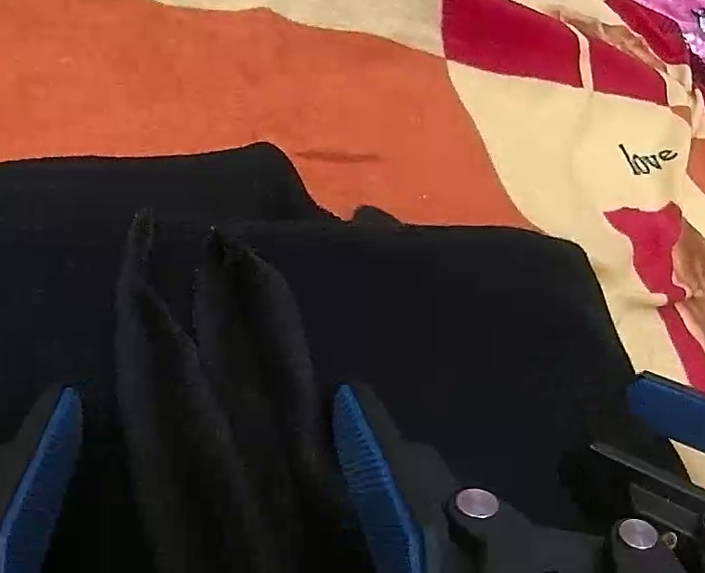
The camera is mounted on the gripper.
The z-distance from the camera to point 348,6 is 0.256 m.
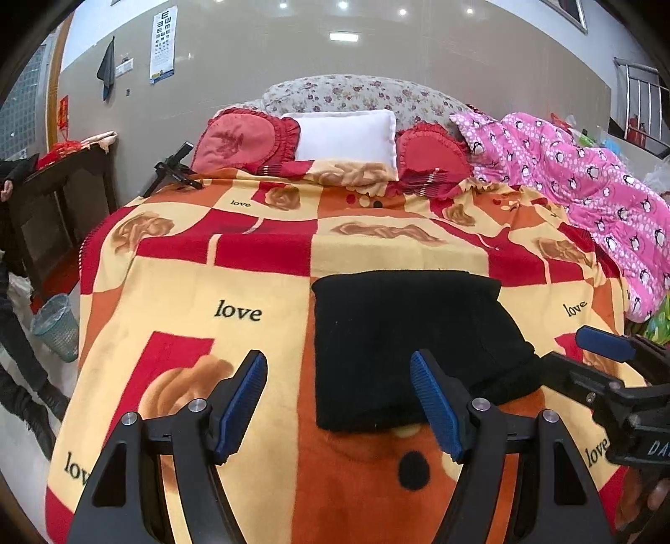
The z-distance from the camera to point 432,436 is 0.171 m.
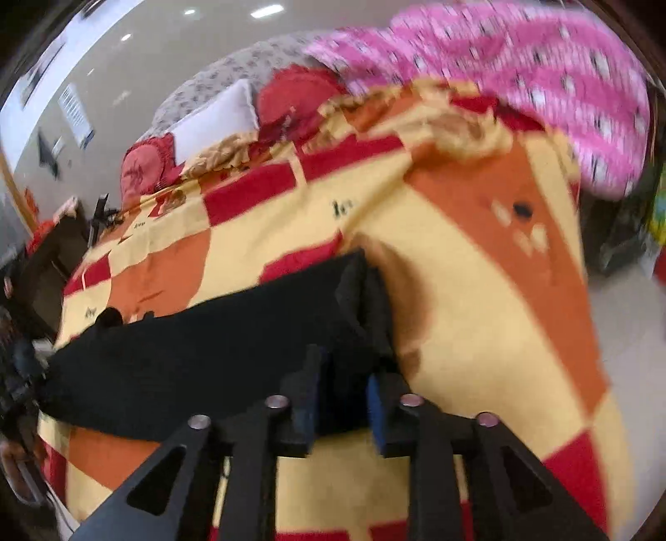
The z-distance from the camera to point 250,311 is 0.167 m.
